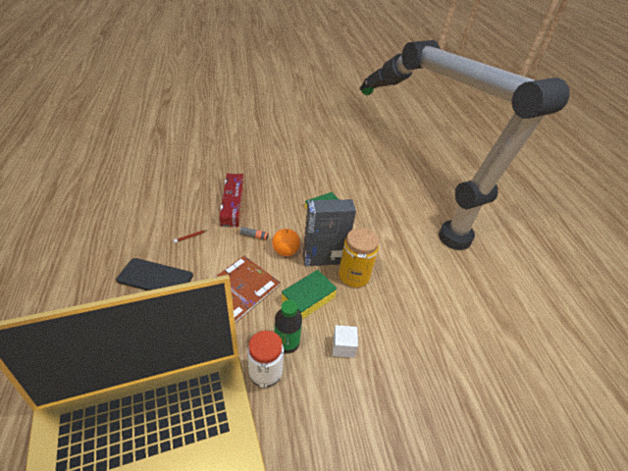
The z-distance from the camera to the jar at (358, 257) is 33.6 inches.
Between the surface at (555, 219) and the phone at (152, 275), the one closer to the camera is the phone at (152, 275).
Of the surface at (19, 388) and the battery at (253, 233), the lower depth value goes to the surface at (19, 388).
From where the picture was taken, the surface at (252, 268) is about 36.7 inches away.
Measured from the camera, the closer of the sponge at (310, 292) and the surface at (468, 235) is the sponge at (310, 292).
